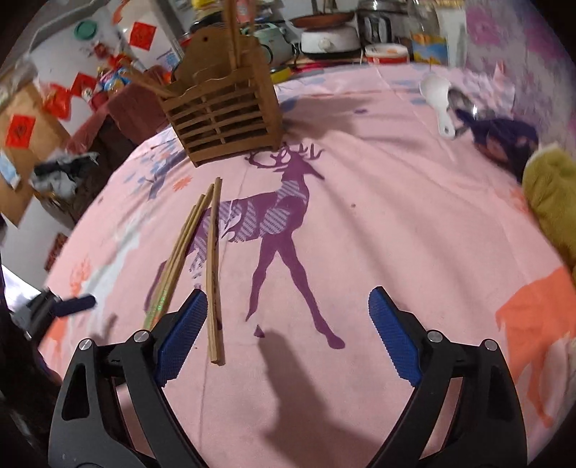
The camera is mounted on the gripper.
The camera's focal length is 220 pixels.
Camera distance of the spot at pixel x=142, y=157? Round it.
Approx. 0.48 metres.

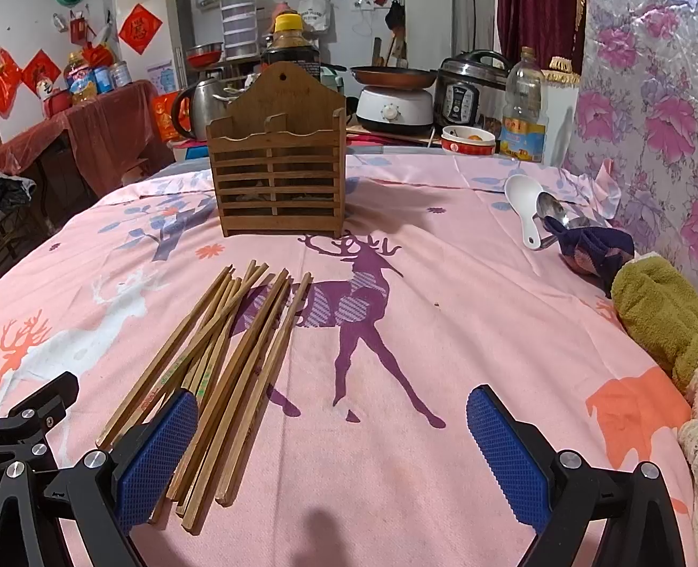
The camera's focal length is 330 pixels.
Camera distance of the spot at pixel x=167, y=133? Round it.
Approx. 1.75 metres.

